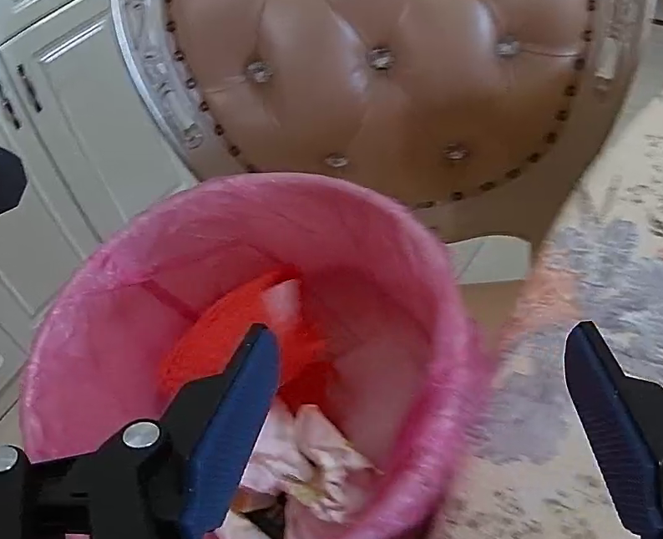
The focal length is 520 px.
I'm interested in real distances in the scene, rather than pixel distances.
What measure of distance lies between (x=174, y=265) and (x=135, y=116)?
111.4 cm

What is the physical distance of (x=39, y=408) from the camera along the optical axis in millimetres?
240

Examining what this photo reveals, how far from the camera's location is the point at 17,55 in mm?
961

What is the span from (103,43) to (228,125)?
2.804ft

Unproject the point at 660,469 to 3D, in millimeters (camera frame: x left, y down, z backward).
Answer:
(-49, 33, -64)

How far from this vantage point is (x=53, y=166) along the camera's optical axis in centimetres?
115.4

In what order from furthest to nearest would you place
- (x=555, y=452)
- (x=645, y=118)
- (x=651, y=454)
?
(x=645, y=118)
(x=555, y=452)
(x=651, y=454)

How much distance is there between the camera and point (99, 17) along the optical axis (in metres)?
1.079

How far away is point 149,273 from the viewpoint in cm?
32.5

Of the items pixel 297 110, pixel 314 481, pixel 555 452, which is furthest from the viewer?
pixel 297 110

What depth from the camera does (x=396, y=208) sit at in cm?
25.7

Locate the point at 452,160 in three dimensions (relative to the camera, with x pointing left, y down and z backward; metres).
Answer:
(-0.126, -0.115, -0.522)

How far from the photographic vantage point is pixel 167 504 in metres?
0.071

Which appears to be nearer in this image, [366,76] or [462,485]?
[462,485]

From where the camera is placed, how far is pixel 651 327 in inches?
8.77

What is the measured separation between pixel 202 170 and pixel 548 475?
0.479 metres

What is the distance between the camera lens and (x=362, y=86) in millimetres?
460

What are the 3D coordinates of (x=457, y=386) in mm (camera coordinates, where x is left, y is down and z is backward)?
(-46, 45, -187)

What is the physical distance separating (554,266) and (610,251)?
0.036m

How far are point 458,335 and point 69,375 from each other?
222 mm

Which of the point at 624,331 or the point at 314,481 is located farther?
the point at 314,481

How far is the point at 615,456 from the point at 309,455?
24.4cm

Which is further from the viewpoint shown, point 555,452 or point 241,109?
point 241,109
